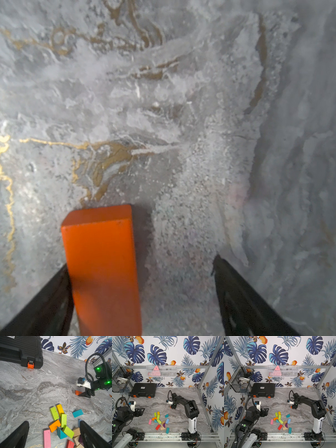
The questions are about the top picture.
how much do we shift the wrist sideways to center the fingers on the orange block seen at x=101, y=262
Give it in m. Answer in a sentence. Relative to the jaws, the side-to-side position of the orange block seen at x=101, y=262 is 0.019 m to the left.
